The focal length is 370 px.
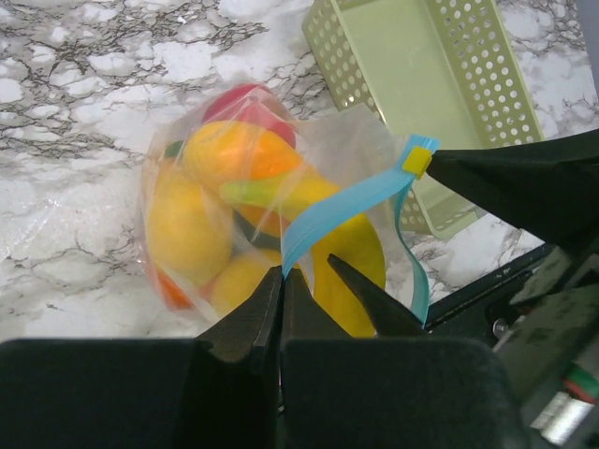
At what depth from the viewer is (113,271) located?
0.34m

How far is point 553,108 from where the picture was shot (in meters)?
0.58

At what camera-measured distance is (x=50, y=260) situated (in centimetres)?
32.6

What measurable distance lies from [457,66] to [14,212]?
1.757ft

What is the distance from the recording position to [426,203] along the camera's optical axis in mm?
479

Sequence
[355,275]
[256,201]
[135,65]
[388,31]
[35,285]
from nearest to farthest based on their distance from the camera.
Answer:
1. [355,275]
2. [256,201]
3. [35,285]
4. [135,65]
5. [388,31]

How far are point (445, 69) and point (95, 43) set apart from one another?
0.42 meters

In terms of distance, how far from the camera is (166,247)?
243mm

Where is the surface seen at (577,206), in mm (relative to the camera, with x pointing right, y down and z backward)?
(111, -9, -147)

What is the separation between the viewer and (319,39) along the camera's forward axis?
39.8cm

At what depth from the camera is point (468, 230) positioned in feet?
1.67

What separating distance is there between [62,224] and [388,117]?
14.89 inches

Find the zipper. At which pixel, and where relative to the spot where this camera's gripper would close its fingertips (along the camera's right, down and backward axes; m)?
[342,198], offset (0.023, -0.031, -0.001)

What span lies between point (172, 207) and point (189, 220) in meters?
0.01

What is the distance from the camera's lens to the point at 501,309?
1.701 ft

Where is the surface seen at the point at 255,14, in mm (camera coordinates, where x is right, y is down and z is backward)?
(-53, -237, -401)

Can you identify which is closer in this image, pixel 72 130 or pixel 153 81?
pixel 72 130

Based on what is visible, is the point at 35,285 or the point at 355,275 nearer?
the point at 355,275
